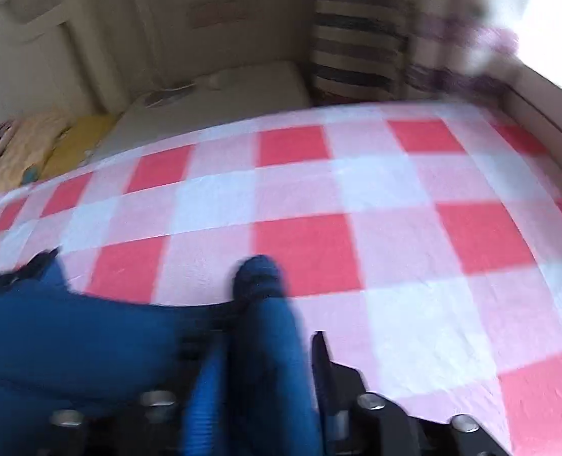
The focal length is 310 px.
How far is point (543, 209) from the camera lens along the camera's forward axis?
6.55 inches

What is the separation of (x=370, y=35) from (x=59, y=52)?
91.5 cm

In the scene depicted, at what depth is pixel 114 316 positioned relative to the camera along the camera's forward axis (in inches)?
5.56

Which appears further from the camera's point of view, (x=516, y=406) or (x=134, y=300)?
(x=134, y=300)

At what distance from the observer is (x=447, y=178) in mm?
197

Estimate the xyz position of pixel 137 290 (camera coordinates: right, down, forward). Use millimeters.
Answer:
(-85, 35, 168)

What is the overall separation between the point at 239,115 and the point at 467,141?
0.49m

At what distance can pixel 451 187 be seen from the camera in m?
0.19

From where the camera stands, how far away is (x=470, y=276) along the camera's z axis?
5.62 inches

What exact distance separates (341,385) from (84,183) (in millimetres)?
303

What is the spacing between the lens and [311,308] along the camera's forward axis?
0.15 m

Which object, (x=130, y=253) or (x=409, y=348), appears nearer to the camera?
(x=409, y=348)

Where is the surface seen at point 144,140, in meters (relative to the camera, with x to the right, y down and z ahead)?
(-0.304, -0.205, 0.639)

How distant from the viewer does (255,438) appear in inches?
3.01

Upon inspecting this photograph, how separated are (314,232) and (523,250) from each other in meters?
0.13

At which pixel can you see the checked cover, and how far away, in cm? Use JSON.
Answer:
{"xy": [431, 235], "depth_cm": 16.5}

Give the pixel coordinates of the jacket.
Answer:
(27,346)

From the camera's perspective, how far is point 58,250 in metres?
0.21

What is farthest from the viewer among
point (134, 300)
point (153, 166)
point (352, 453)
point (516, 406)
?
point (153, 166)
